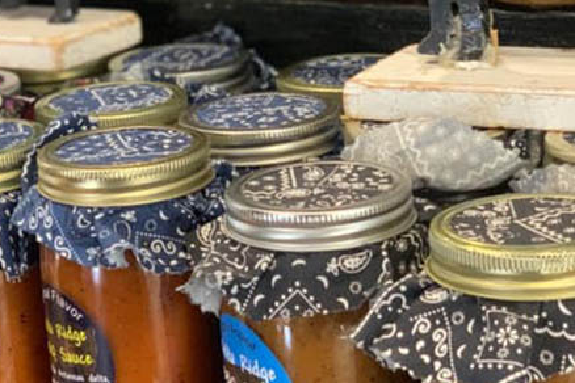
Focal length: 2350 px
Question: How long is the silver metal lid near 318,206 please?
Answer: 7.0 cm

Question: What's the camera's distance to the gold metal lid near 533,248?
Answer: 83.8 cm

